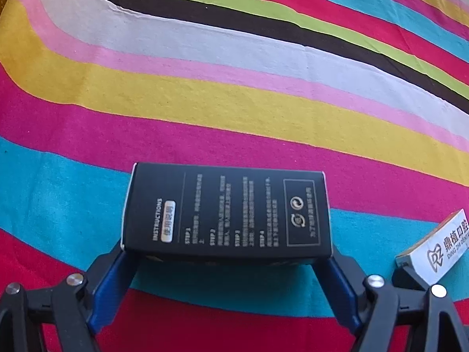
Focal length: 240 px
### Looking at the black box, how wide is it? Roughly is fine. Write numbers in words.
four centimetres

### In this picture, how far from the camera is the black box? Roughly is fine. Write numbers in words.
nine centimetres

### I want to know how far the striped cloth is from the camera. Roughly is fine. Write numbers in words.
twenty-two centimetres

